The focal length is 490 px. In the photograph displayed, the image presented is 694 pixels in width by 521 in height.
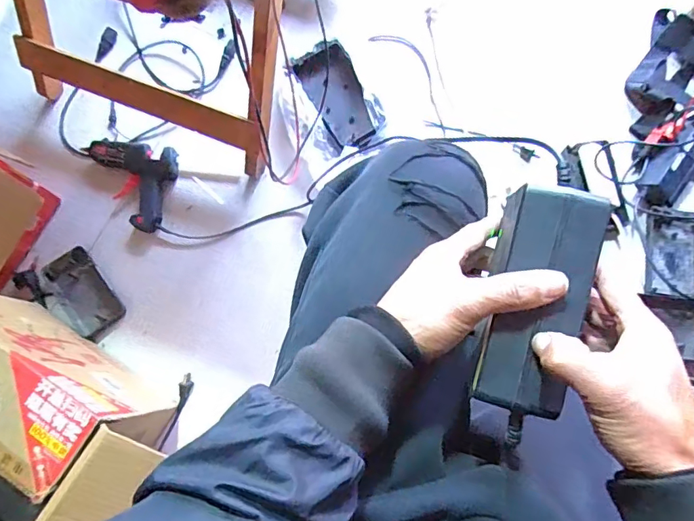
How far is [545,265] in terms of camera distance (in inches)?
13.02

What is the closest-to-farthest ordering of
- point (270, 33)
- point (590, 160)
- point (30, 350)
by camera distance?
point (30, 350) → point (270, 33) → point (590, 160)

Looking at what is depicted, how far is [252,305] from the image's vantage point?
856mm

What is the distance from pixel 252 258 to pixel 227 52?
16.24 inches

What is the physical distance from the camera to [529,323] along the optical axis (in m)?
0.333

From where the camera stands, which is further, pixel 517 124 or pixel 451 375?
pixel 517 124

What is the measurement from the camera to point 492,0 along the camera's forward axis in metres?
0.989

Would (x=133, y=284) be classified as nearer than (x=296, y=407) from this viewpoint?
No

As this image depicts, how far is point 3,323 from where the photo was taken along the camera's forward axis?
0.649m

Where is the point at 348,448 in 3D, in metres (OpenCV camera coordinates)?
(0.001, 0.117, 0.302)

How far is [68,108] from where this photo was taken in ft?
3.072

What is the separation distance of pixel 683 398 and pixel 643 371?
26 millimetres

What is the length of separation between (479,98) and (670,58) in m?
0.356

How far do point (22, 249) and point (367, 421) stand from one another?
814mm

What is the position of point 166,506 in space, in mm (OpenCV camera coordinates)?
(-106, 145, 286)

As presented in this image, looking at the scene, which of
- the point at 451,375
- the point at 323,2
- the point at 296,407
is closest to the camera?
the point at 296,407

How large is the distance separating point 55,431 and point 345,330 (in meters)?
0.426

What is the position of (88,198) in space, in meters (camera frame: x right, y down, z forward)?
(-0.476, -0.114, 0.898)

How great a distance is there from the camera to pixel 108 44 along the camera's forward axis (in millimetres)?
963

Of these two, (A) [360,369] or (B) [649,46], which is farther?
(B) [649,46]

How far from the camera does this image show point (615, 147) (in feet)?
2.923

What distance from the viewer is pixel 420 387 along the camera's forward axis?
0.402 metres

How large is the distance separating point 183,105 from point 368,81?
36.1 cm
